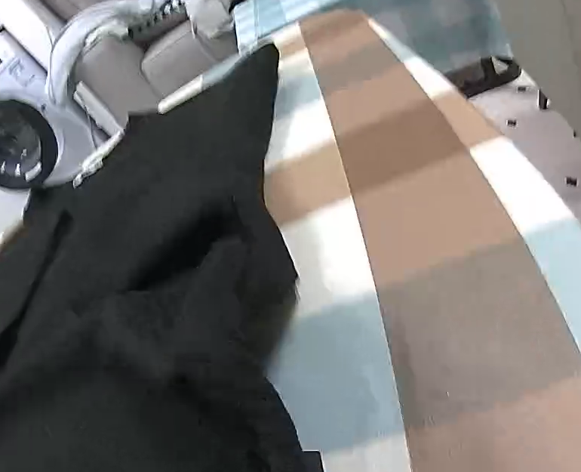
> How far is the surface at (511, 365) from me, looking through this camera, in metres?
approx. 0.141 metres
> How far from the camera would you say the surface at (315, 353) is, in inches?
approx. 7.4 inches
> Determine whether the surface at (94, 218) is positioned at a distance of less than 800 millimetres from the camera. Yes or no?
yes
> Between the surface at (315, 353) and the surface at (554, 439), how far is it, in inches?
approx. 4.1 inches
